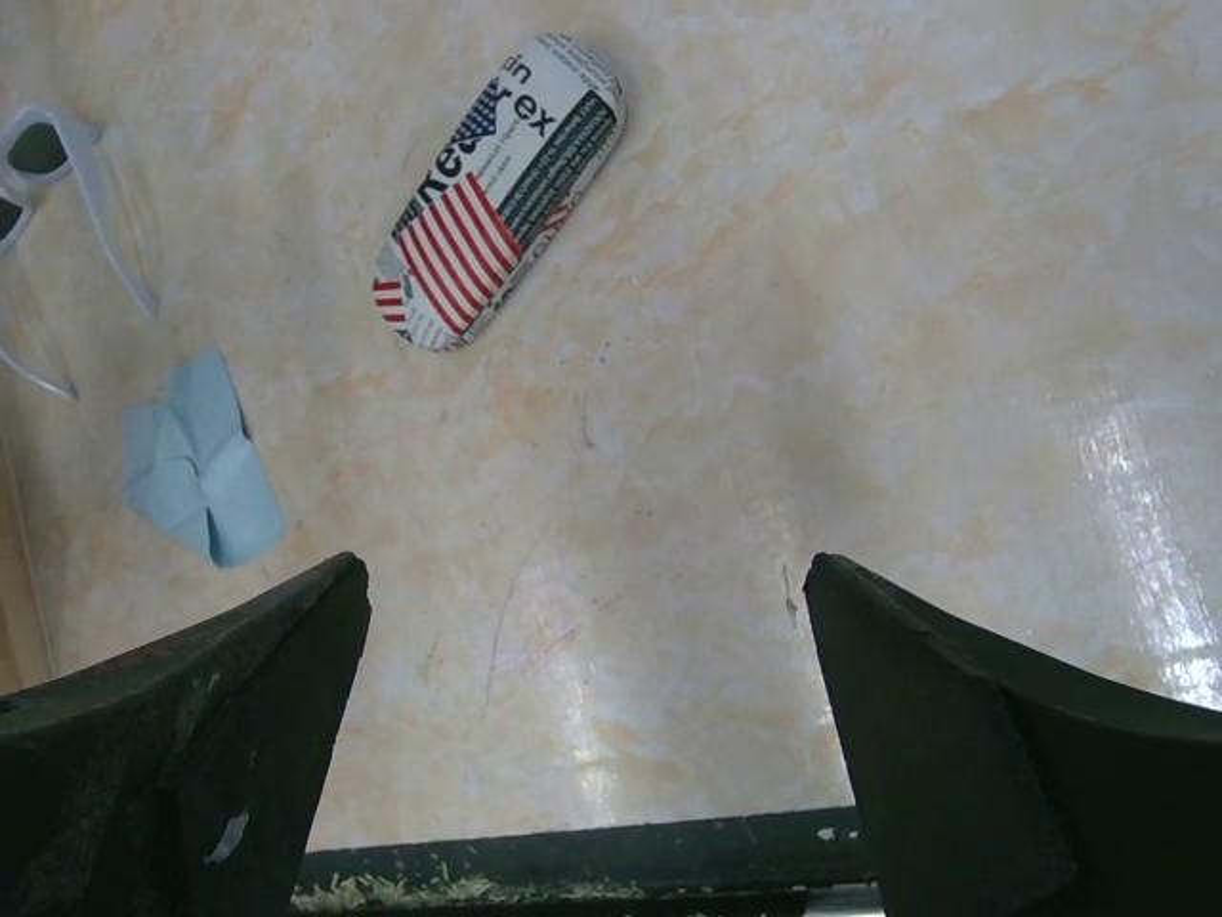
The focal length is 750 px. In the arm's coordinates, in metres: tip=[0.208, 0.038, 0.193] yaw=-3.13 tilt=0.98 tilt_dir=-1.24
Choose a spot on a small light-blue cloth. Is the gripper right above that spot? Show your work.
Small light-blue cloth: at (197, 482)
Going straight down, the gripper lands at: (784, 524)
Gap right in the picture: about -0.368 m
Gap up in the picture: about 0.018 m
Picture right, in the arm's axes = (cos(yaw), sin(yaw)) = (cos(-3.13), sin(-3.13)) = (-1.000, -0.012)
Picture up, in the arm's axes = (-sin(yaw), cos(yaw)) = (0.012, -1.000)
Move = gap right * picture right + gap up * picture up = -0.368 * (-1.000, -0.012) + 0.018 * (0.012, -1.000) = (0.368, -0.014) m
Target = tip + move = (0.208, 0.038) + (0.368, -0.014) = (0.576, 0.024) m
Distance to move = sqrt(0.368^2 + (-0.014)^2) = 0.368 m
Lined up (within 0.02 m)? 0.368 >= 0.02, so no
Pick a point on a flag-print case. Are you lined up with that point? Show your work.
Flag-print case: at (503, 186)
Going straight down, the gripper lands at: (784, 524)
Gap right in the picture: about -0.118 m
Gap up in the picture: about 0.152 m
Picture right, in the arm's axes = (cos(yaw), sin(yaw)) = (cos(-3.13), sin(-3.13)) = (-1.000, -0.012)
Picture up, in the arm's axes = (-sin(yaw), cos(yaw)) = (0.012, -1.000)
Move = gap right * picture right + gap up * picture up = -0.118 * (-1.000, -0.012) + 0.152 * (0.012, -1.000) = (0.120, -0.151) m
Target = tip + move = (0.208, 0.038) + (0.120, -0.151) = (0.328, -0.113) m
Distance to move = sqrt(0.120^2 + (-0.151)^2) = 0.193 m
Lined up (within 0.02 m)? 0.193 >= 0.02, so no
